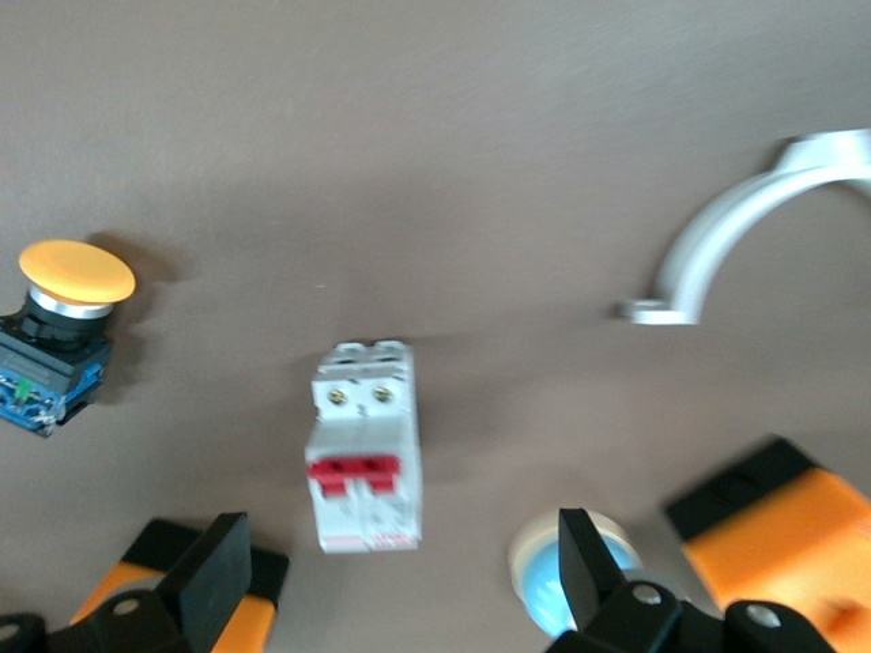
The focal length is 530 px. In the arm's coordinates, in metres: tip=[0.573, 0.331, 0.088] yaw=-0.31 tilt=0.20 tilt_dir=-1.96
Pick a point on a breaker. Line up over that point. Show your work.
Breaker: pixel (364, 464)
Where the gripper would land: (409, 469)
Offset right in the picture ≈ -0.016 m
Offset up in the picture ≈ 0.004 m
Picture right, in the arm's axes = (cos(yaw), sin(yaw)) = (cos(-0.31), sin(-0.31)) = (0.952, -0.305)
Picture up, in the arm's axes = (-sin(yaw), cos(yaw)) = (0.305, 0.952)
Move = offset right × picture right + offset up × picture up = -0.016 × (0.952, -0.305) + 0.004 × (0.305, 0.952) = (-0.014, 0.009) m
New position = tip + move = (0.573, 0.331) + (-0.014, 0.009) = (0.559, 0.340) m
Distance to move = √((-0.014)² + 0.009²) = 0.017 m
Lined up already (within 0.02 m)? 0.017 < 0.02, so yes
